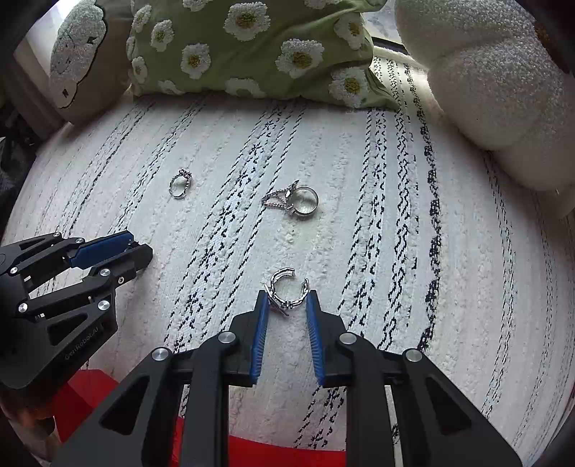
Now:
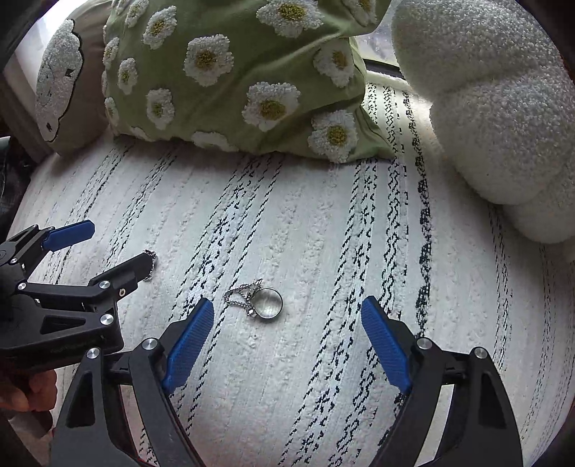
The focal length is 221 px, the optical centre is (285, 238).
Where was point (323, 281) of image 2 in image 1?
[350, 187]
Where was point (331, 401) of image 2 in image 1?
[368, 295]
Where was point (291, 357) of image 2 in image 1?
[328, 250]
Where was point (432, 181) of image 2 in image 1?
[432, 129]
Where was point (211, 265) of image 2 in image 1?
[247, 178]
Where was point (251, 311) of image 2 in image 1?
[288, 208]
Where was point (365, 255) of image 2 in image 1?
[382, 172]
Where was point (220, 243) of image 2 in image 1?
[255, 161]
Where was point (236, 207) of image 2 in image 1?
[268, 135]
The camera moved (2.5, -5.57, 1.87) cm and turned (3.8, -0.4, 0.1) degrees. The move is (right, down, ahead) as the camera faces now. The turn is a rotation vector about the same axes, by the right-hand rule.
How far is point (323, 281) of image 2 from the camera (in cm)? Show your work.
In image 1: (350, 187)
Lens distortion: small
With the camera's turn undone = (350, 187) rotated by (-3.8, 0.4, -0.1) degrees = (351, 202)
Parallax in y = 202 - 281 = -79 px
Pixels from centre = 202 - 238 = -36 px
Depth = (focal length · move down - pixels from centre · move ahead) / parallax = (221 · (-5.57) - (-36) · 1.87) / (-79) = (-1230.97 - (-67.32)) / (-79) = -1163.65 / (-79) = 14.7 cm
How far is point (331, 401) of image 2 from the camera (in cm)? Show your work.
In image 1: (368, 295)
Lens distortion: too large to triangulate
Depth ≈ 10.7 cm
